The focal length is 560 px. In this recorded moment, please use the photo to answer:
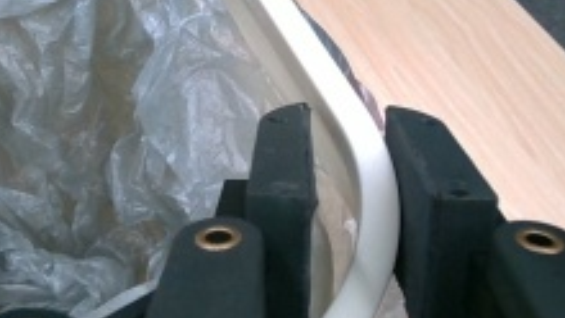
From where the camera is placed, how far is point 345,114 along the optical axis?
0.097 meters

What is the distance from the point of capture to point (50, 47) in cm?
18.8

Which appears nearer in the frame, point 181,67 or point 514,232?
point 514,232

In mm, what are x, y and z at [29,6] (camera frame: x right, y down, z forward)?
(-83, -50, 182)

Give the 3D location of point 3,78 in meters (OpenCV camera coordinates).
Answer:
(-0.094, -0.027, 0.189)

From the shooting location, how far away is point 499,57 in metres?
0.557

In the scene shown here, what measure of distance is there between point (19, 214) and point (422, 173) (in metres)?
0.162

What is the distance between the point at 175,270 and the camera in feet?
0.209

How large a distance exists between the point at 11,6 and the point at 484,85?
45.5cm

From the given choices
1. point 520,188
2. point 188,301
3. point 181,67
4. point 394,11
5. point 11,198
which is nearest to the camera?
point 188,301

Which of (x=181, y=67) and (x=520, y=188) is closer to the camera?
(x=181, y=67)

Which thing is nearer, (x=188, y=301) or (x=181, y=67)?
(x=188, y=301)

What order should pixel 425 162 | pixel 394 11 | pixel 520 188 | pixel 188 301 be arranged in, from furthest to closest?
1. pixel 394 11
2. pixel 520 188
3. pixel 425 162
4. pixel 188 301

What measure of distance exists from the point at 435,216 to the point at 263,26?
7.3 centimetres

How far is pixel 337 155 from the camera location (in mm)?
100

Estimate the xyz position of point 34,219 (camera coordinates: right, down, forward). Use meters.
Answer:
(-0.087, 0.021, 0.200)

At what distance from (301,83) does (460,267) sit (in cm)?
5.1

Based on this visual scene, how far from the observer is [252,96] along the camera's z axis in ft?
0.430

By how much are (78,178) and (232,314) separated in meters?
0.164

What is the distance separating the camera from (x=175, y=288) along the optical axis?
6.1cm

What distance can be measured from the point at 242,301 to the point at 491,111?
50.5 cm

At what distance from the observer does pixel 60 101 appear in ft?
0.638

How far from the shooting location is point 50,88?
7.56 inches
